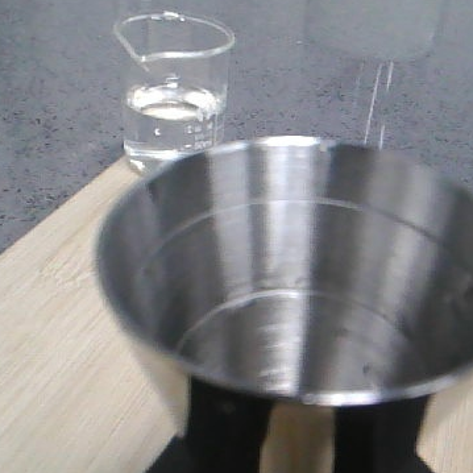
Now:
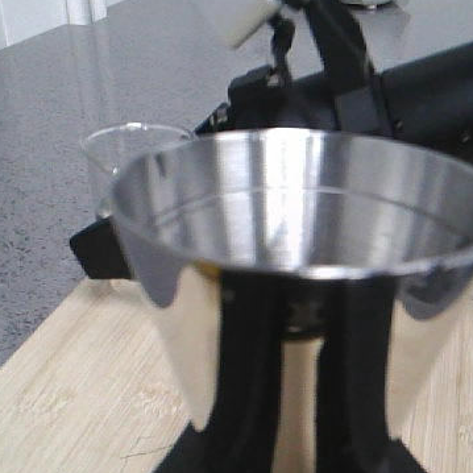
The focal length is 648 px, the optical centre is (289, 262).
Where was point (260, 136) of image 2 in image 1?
moved
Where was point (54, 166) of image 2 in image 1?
[86, 51]
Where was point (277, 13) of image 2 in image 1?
moved
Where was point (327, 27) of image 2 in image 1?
moved
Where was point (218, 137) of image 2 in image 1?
moved
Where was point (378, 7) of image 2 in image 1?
out of view
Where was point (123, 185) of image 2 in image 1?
moved
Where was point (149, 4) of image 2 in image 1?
out of view
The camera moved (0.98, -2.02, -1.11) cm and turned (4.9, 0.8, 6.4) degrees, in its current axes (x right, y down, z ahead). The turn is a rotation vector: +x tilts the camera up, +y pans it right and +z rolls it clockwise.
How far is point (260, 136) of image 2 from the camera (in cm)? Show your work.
Same point in image 1: it moved, so can't triangulate
Estimated depth ≈ 10.0 cm
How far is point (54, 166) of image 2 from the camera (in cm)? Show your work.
Same point in image 1: (86, 51)
Lens distortion: small
Corrected for the turn = (86, 51) rotated by (-4.9, -0.8, -6.4) degrees = (62, 134)
Shift in y = 134 − 166 = -32 px
Pixels from centre = 134 − 262 = -128 px
Depth = (focal length × move down − pixels from centre × move ahead) / shift = (648 × (-2.02) − (-128) × (-1.11)) / (-32) = (-1308.96 − 142.08) / (-32) = -1451.04 / (-32) = 45.3 cm
